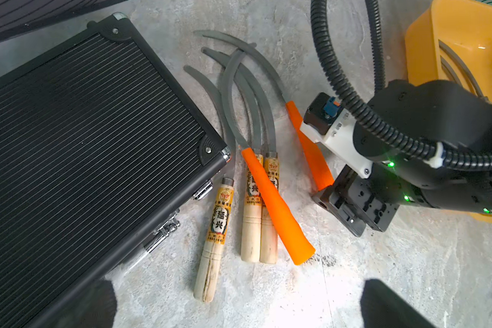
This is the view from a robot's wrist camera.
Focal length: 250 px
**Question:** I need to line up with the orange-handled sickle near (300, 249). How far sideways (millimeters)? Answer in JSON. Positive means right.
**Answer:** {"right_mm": 76}

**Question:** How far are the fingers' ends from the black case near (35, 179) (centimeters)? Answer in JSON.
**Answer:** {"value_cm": 23.6}

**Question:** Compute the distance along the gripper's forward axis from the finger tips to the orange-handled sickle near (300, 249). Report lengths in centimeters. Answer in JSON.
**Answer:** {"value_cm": 15.4}

